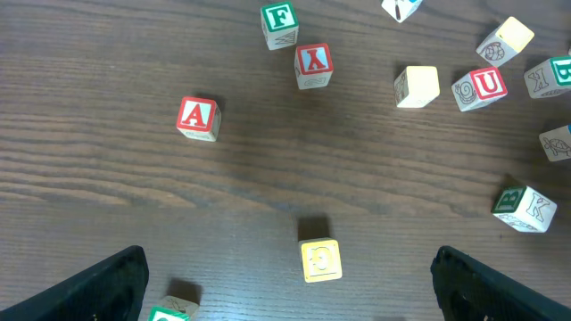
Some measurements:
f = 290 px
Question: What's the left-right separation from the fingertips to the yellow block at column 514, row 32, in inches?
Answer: 8.8 inches to the right.

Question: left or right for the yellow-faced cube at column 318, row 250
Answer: Right.

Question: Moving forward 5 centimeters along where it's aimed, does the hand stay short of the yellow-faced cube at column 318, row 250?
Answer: Yes.

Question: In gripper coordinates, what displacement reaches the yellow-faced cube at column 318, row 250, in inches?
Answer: 1.0 inches to the right / 3.7 inches down / 4.2 inches forward.

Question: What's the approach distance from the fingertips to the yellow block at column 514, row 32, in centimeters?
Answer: Approximately 24.0 centimeters.

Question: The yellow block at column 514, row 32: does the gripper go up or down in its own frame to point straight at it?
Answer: Up.

